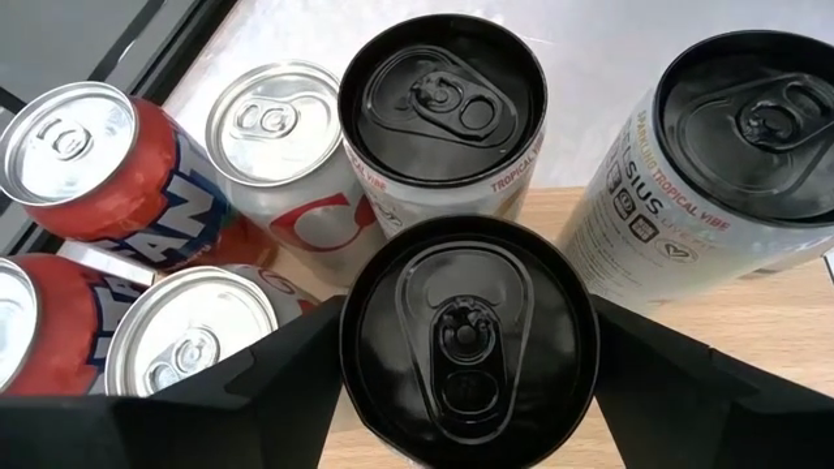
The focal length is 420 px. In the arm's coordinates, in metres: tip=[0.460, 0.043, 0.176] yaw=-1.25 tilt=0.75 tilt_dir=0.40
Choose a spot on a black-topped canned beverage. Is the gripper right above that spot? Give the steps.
Black-topped canned beverage: pixel (471, 345)
Spot straight below the gripper: (459, 312)
Error right in the image ~ 0.002 m
Error up in the image ~ -0.012 m
Image right, in the arm's axes = (cos(yaw), sin(yaw)) = (cos(-1.25), sin(-1.25)) = (0.315, -0.949)
Image up, in the arm's axes = (-sin(yaw), cos(yaw)) = (0.949, 0.315)
Move = error right * image right + error up * image up = 0.002 * (0.315, -0.949) + (-0.012) * (0.949, 0.315) = (-0.011, -0.006) m
New position = tip + move = (0.460, 0.043) + (-0.011, -0.006) = (0.449, 0.037) m
Length of the move = sqrt((-0.011)**2 + (-0.006)**2) = 0.013 m
Lined up (within 0.02 m)? 0.013 < 0.02, so yes
